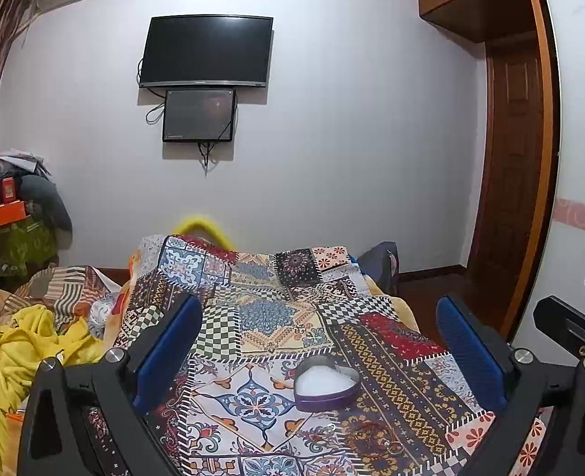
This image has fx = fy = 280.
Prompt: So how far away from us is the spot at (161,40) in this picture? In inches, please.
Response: About 45.0 in.

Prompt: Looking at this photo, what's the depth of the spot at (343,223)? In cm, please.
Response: Depth: 177.7 cm.

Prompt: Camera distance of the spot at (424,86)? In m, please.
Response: Looks like 1.599 m.

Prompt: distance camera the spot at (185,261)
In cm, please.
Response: 79.1 cm or so.

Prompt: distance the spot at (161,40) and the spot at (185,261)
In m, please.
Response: Estimated: 1.267 m.

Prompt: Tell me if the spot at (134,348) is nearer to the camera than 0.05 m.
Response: no

